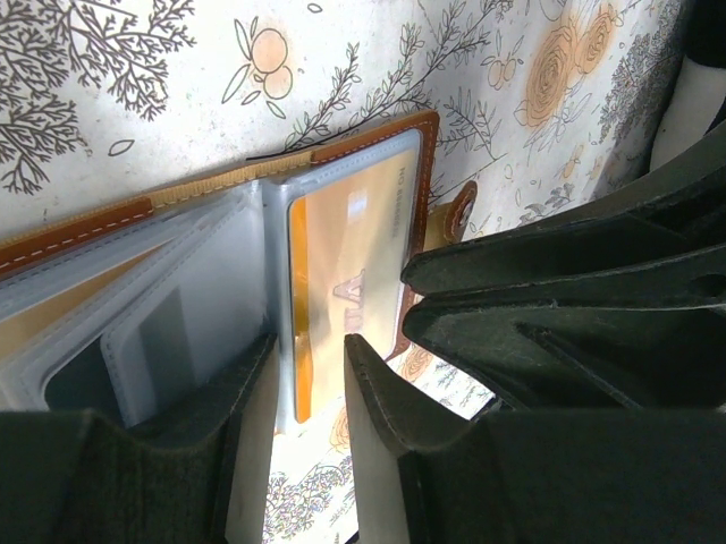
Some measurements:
**Depth estimate for the surface at (25,324), please.
[A] 1 centimeter [B] 8 centimeters [C] 2 centimeters [D] 4 centimeters**
B

**does the surface at (619,278) sit closer to the lens than the surface at (555,95) does
[A] Yes [B] No**
A

**In this image, which is closer: the surface at (352,213) or the surface at (566,28)?
[A] the surface at (566,28) [B] the surface at (352,213)**
B

**Camera distance of the surface at (151,364)?
[A] 11 centimeters [B] 7 centimeters**
A

**Looking at this photo, what's the depth of the surface at (332,54)?
[A] 7 centimeters [B] 13 centimeters**
B

**how far apart the surface at (566,28) and the surface at (25,324)
[A] 10 centimeters [B] 7 centimeters [C] 15 centimeters [D] 22 centimeters**
D

